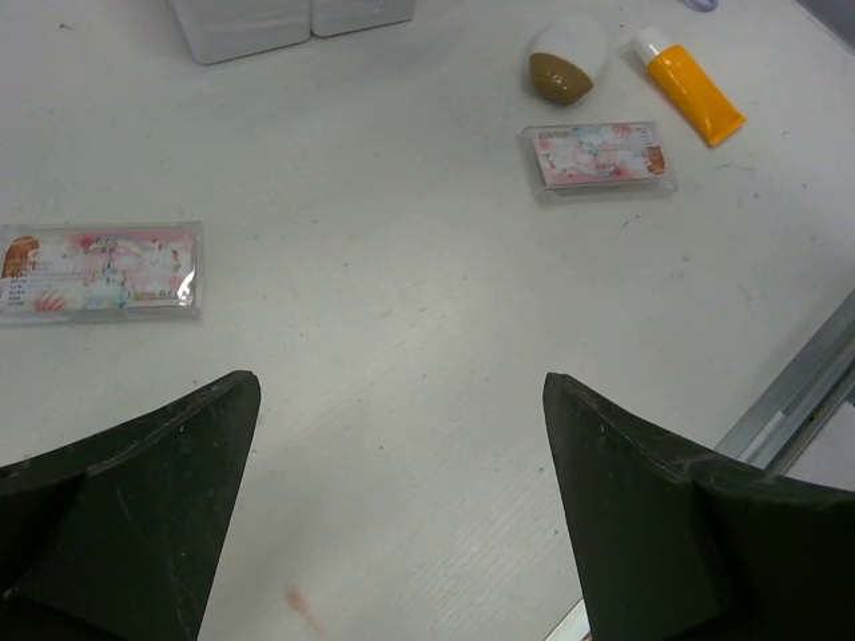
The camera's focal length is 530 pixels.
The overall length of the orange tube at x=688, y=91 works out to 4.6 in.
The metal rail at x=802, y=394 and the orange tube at x=688, y=91 are 10.3 in apart.
Measured from the camera, the pink packet at x=100, y=270 is 12.4 in away.
